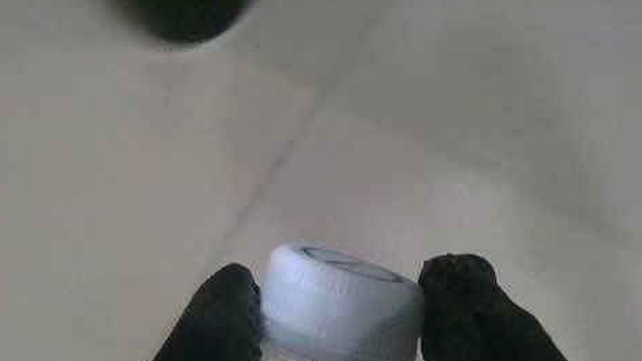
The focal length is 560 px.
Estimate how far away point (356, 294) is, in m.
0.092
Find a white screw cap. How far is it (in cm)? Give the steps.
Position in the image: (337, 310)
Endpoints: (262, 287), (418, 334)
Size in pixels = √((418 − 262)² + (334 − 287)²) = 163 px
Actual size ≈ 2.8 cm
Distance from the camera = focal length × actual size ÷ size in pixels = 560 × 2.8 ÷ 163 = 9.6 cm
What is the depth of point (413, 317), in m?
0.097
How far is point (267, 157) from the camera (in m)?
0.733
